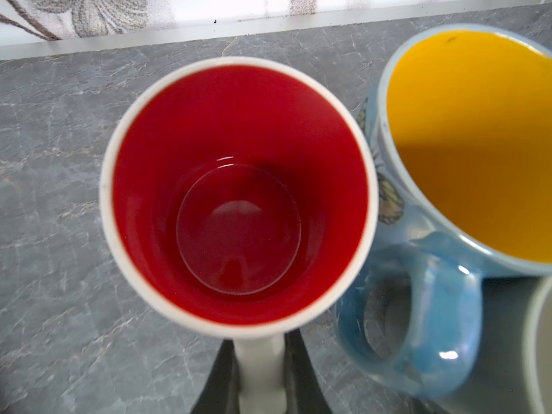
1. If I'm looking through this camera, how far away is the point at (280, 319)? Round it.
~6 cm
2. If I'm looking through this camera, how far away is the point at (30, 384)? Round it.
~14 cm
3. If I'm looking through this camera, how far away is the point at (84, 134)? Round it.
~18 cm
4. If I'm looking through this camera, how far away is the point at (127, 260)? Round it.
~6 cm
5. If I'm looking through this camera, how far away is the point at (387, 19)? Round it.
~26 cm
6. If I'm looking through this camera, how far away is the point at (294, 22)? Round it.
~26 cm
